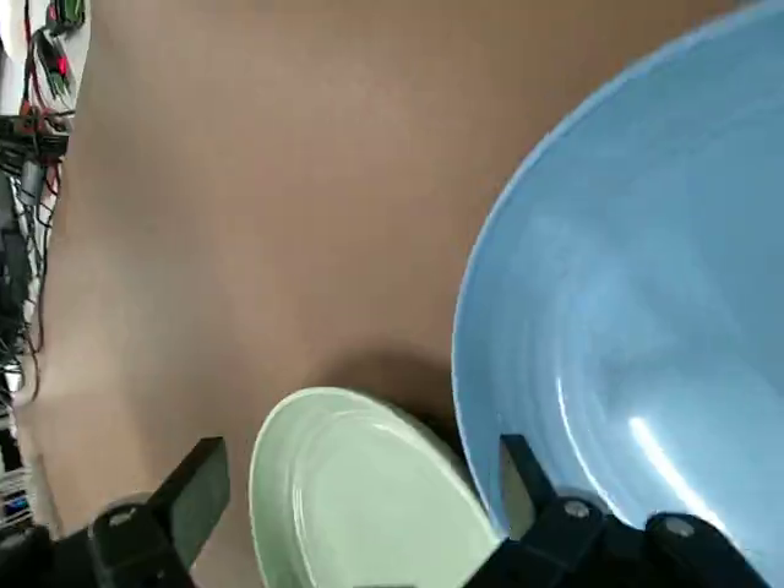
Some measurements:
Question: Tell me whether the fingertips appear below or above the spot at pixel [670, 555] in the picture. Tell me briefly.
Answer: In the picture, the fingertips are above the spot at pixel [670, 555].

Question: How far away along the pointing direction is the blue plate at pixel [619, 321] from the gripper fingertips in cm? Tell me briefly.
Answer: Something like 1.2cm.

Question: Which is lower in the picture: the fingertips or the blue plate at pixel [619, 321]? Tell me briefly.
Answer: In the picture, the fingertips appear lower than the blue plate at pixel [619, 321].

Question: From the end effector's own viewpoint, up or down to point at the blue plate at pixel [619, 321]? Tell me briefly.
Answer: Should be up.

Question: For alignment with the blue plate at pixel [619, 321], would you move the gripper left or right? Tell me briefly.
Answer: Confirmed: right.

